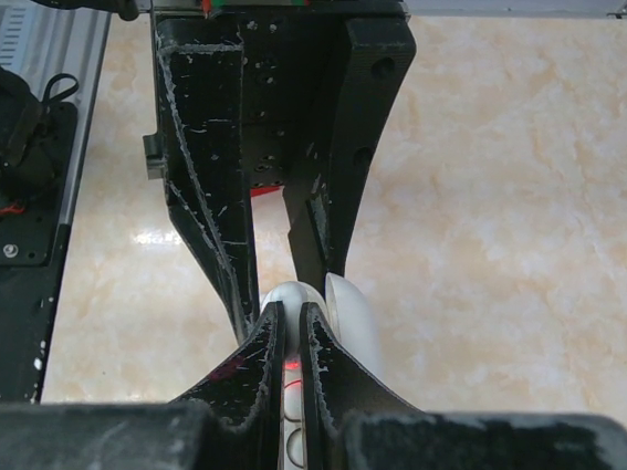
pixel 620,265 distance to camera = 505 millimetres
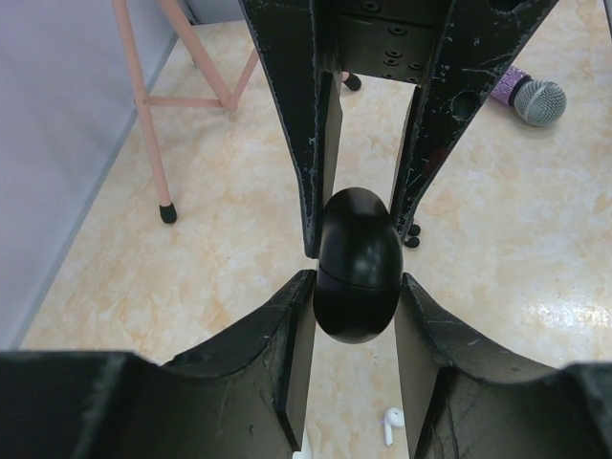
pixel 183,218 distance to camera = 567 millimetres
